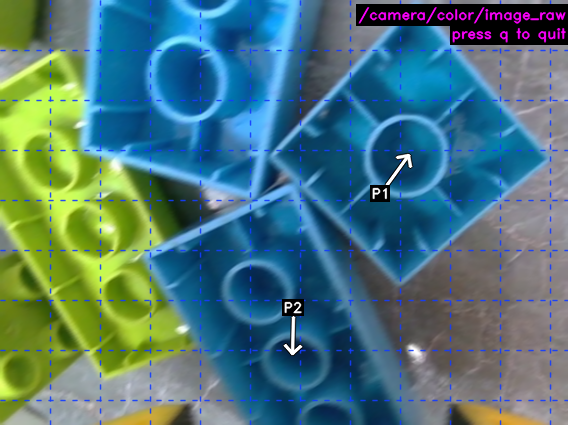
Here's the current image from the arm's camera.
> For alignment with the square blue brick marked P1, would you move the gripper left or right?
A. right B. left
A
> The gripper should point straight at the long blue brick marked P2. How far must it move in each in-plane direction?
left 0.6 centimetres, up 1.6 centimetres
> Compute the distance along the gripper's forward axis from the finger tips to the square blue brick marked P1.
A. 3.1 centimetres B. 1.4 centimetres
B
